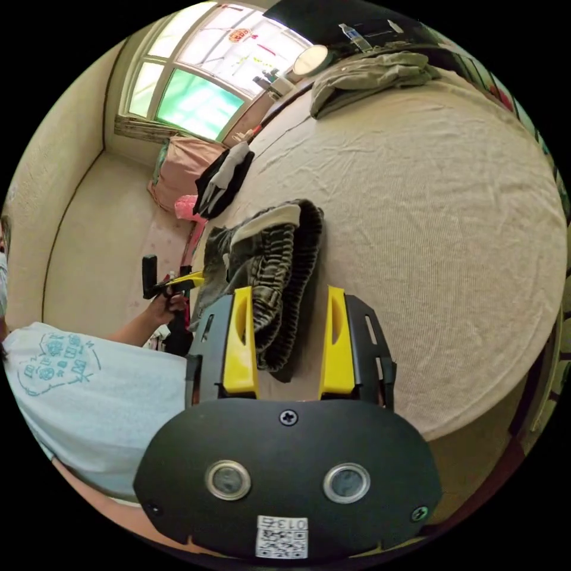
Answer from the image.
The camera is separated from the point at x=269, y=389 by 0.229 m.
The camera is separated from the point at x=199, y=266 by 0.727 m.
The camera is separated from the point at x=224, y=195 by 0.630 m.
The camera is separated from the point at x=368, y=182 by 0.196 m.
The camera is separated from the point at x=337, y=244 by 0.215 m.
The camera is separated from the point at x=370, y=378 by 0.061 m.
